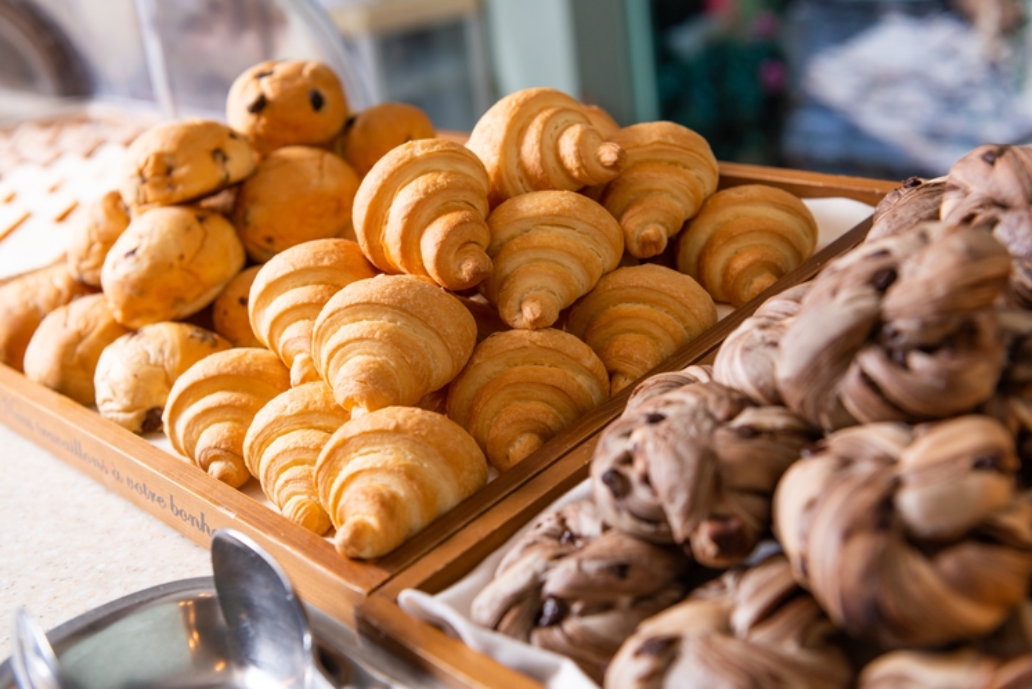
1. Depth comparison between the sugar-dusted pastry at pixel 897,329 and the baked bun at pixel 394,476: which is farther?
the baked bun
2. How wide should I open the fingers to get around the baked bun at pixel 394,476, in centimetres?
around 6.9 cm
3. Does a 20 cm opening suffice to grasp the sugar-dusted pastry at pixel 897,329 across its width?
yes
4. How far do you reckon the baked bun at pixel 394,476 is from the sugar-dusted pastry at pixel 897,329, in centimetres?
around 23.0 cm
